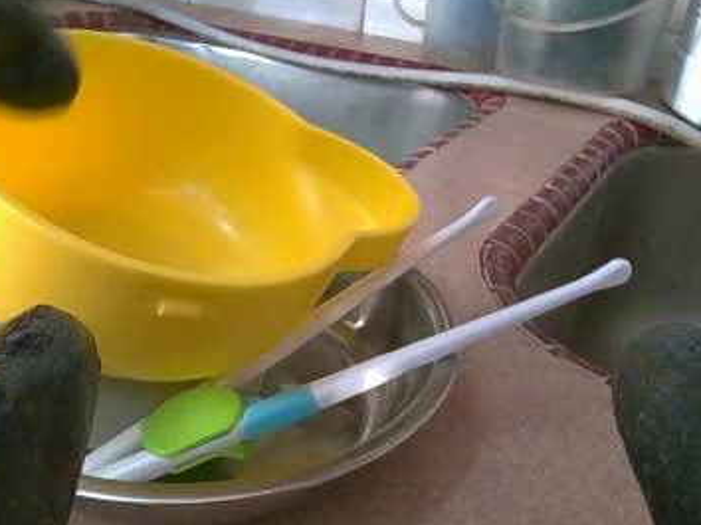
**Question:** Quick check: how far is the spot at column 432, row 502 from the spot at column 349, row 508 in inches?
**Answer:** 0.8 inches

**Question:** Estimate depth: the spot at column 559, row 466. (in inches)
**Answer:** 8.5 inches

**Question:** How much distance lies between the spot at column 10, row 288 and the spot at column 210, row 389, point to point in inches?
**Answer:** 2.1 inches

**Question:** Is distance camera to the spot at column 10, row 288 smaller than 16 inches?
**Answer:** yes

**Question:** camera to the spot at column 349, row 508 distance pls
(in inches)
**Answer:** 7.7 inches

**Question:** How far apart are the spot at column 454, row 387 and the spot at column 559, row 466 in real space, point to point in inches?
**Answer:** 1.6 inches

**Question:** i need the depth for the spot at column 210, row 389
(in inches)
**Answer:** 7.7 inches

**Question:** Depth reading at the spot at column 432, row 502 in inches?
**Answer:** 7.8 inches

